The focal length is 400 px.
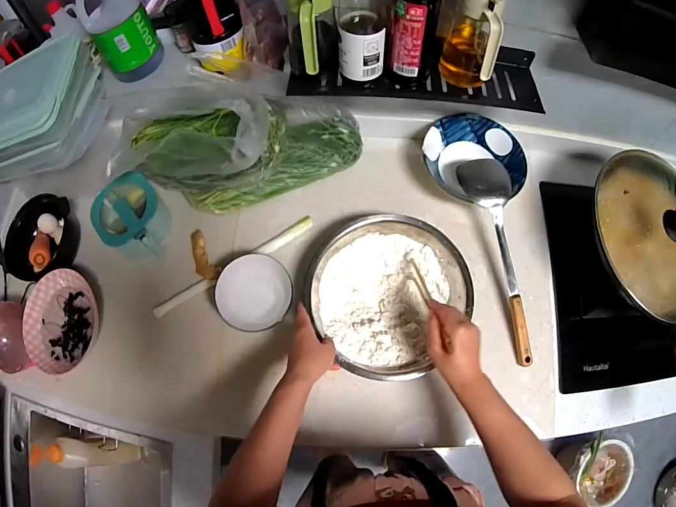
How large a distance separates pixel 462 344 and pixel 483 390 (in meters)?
0.066

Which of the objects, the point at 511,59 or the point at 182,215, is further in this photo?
the point at 182,215

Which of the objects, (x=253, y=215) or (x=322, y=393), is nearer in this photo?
(x=322, y=393)

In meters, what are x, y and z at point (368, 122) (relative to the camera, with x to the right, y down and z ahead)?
(0.059, -0.257, 0.745)

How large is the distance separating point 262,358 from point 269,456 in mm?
254

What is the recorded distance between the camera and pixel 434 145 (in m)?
0.703

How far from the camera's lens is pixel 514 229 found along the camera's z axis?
2.413 feet

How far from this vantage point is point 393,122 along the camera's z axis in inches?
29.05

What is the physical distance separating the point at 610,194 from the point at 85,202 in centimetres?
107.1

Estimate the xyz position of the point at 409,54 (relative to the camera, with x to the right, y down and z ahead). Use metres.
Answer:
(0.098, -0.272, 0.486)

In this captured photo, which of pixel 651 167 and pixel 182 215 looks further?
pixel 182 215

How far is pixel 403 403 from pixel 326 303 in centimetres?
21.5

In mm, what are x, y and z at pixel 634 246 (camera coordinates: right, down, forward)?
(509, -11, 537)

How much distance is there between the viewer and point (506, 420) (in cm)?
41.7

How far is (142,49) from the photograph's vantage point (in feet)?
2.038

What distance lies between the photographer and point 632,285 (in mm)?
525

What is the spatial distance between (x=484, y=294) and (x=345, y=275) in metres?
0.256

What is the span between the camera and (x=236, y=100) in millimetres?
538

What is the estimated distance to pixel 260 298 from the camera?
61.7 centimetres

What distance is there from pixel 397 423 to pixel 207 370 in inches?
13.27

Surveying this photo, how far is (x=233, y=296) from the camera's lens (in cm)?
61.4
